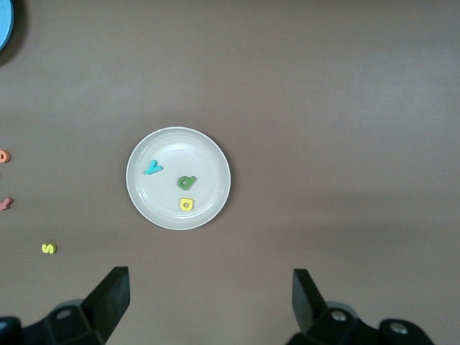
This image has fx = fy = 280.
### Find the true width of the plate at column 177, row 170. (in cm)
19.7 cm

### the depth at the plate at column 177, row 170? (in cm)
54.3 cm

